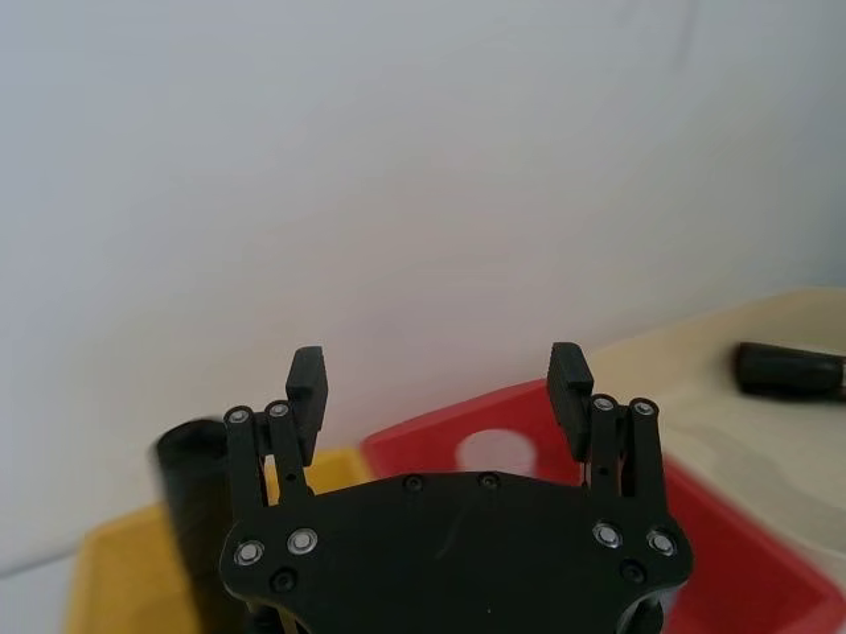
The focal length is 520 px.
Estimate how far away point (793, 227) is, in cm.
66.5
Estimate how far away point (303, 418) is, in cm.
15.4
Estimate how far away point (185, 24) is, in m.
0.303
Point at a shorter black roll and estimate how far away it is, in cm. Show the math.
Position in the image: (791, 370)
Edge pixels: (784, 401), (792, 348)
Span in pixels = sqrt((792 - 784)^2 + (401 - 348)^2) = 54 px
Actual span: about 5.8 cm
Depth = focal length * actual span / span in pixels = 520 * 5.8 / 54 = 55.9 cm
